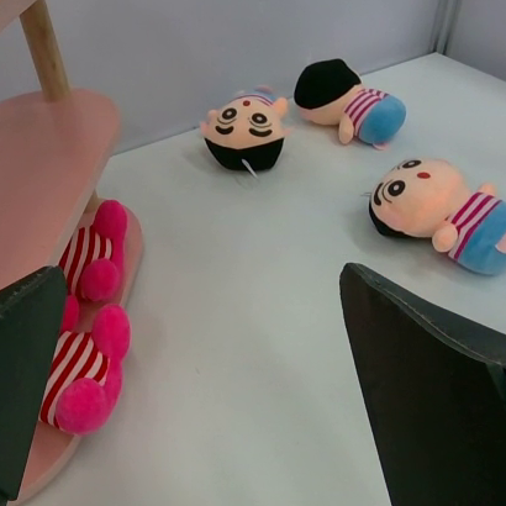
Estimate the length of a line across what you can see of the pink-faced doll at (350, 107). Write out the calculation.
Physical span ≈ 18.1 cm
Endpoints: (301, 73), (393, 138)
Span in pixels = √((393 - 301)² + (138 - 73)²) = 113 px
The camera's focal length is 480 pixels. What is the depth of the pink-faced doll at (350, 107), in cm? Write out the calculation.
Distance from the camera = focal length × physical span / span in pixels = 480 × 18.1 / 113 = 76.9 cm
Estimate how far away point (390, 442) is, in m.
0.110
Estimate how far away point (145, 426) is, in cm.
44.6
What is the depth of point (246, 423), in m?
0.439
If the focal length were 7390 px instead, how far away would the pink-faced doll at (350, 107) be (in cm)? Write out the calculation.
Distance from the camera = focal length × physical span / span in pixels = 7390 × 18.1 / 113 = 1183.7 cm
